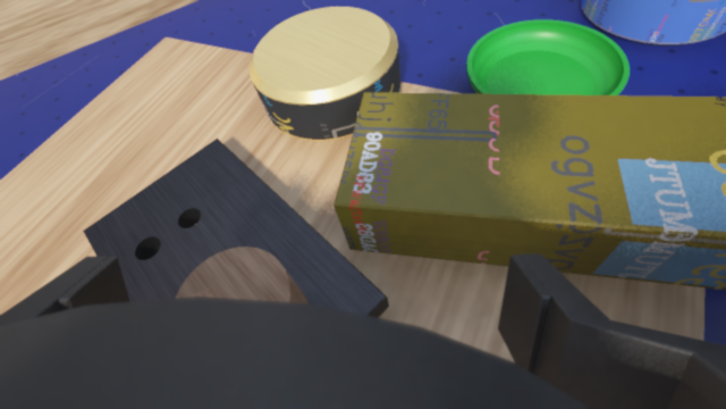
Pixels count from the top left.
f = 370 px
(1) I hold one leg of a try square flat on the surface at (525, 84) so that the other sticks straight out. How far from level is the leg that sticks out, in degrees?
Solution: 90 deg.
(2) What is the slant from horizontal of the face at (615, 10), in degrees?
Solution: 90 deg.
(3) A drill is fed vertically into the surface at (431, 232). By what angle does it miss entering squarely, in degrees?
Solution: 90 deg.
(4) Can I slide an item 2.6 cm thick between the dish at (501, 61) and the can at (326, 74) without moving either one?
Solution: Yep.
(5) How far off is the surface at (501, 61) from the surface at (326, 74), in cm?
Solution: 11.1 cm.
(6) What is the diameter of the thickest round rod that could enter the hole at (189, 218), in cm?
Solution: 1.2 cm.
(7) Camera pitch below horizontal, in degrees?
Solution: 55 deg.
